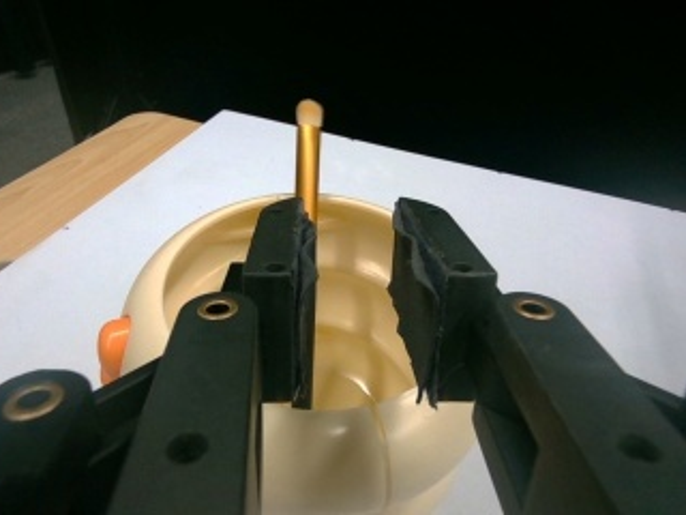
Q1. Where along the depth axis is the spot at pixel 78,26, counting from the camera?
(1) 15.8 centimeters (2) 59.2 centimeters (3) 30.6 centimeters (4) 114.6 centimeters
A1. (4) 114.6 centimeters

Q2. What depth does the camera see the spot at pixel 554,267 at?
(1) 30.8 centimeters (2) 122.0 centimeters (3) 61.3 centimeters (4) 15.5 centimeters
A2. (1) 30.8 centimeters

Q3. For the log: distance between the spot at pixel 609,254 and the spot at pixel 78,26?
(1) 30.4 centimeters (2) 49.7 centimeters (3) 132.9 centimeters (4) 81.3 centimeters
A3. (3) 132.9 centimeters

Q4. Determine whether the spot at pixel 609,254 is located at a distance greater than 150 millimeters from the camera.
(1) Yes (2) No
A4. (1) Yes

